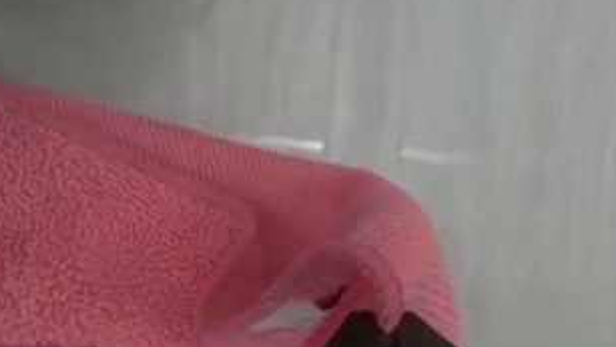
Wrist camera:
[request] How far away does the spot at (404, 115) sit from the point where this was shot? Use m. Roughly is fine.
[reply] 0.22
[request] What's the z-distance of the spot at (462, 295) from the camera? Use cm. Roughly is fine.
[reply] 22
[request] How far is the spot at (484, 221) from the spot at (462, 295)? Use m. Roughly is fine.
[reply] 0.03
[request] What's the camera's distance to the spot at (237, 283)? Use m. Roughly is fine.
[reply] 0.20
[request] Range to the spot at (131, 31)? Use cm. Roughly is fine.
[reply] 21
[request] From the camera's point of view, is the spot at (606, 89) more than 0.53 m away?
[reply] nope
